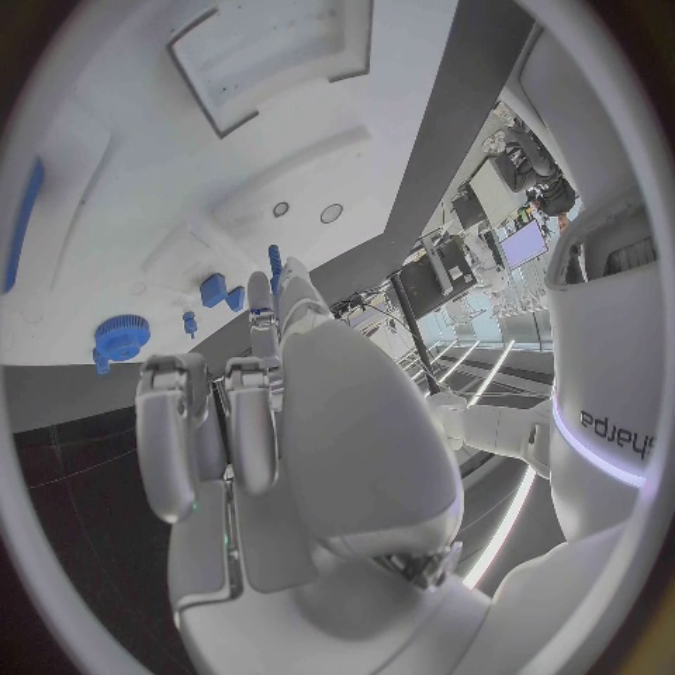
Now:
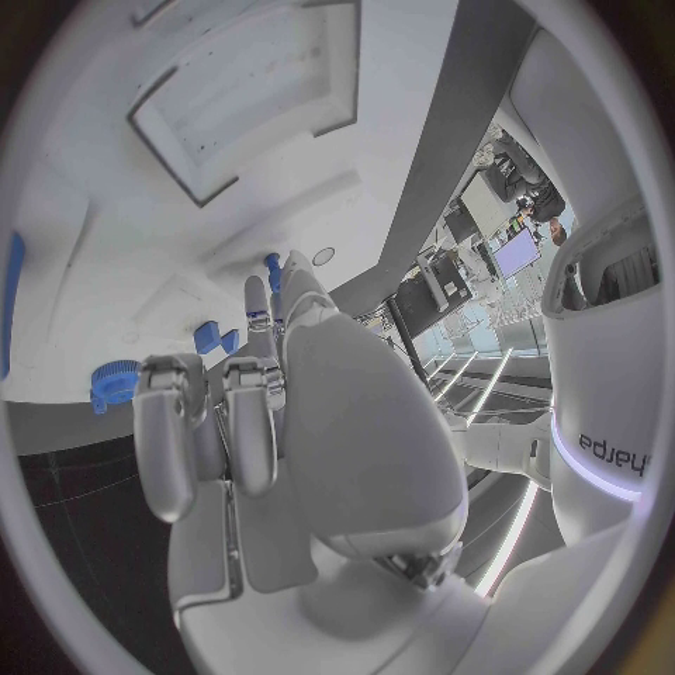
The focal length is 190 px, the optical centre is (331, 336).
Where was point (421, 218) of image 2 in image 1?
[428, 188]
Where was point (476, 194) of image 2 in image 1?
[485, 181]
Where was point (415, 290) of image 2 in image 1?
[420, 272]
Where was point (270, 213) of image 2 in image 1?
[283, 159]
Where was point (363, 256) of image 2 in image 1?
[370, 223]
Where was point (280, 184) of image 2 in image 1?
[295, 131]
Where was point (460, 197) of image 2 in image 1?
[469, 182]
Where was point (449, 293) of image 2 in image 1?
[454, 277]
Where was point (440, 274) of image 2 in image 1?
[446, 258]
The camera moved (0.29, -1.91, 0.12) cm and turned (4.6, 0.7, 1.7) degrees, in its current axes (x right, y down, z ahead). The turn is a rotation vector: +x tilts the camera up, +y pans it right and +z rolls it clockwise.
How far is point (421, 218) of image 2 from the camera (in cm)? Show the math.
Same point in image 1: (428, 188)
Lens distortion: too large to triangulate
Depth by eye ≈ 21.3 cm
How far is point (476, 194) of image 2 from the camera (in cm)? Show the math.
Same point in image 1: (485, 181)
Lens distortion: too large to triangulate
Depth by eye ≈ 152.0 cm
